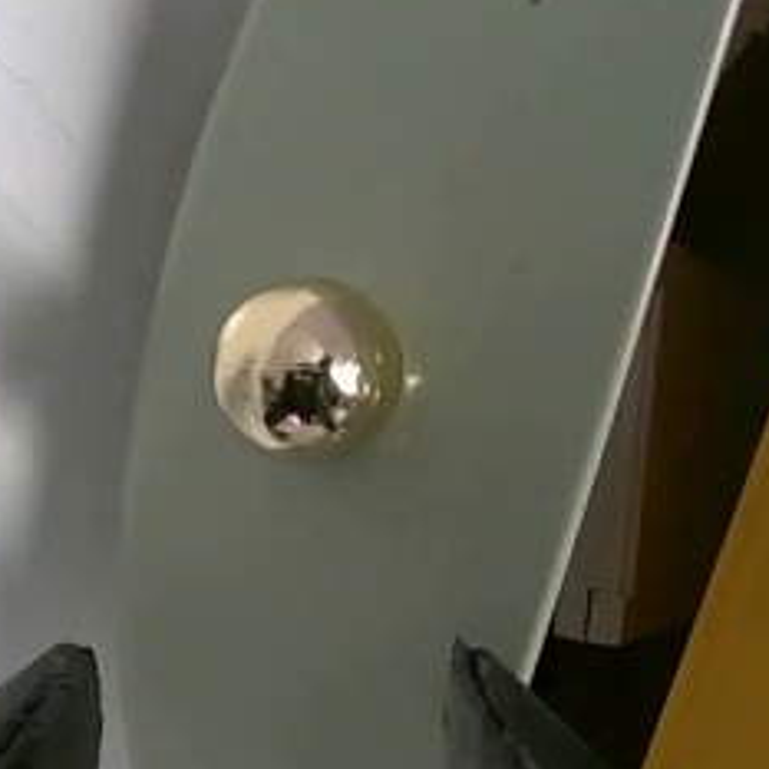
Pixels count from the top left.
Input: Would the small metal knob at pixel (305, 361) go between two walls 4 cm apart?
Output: yes
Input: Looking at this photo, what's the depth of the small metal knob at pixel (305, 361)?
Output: 149 mm
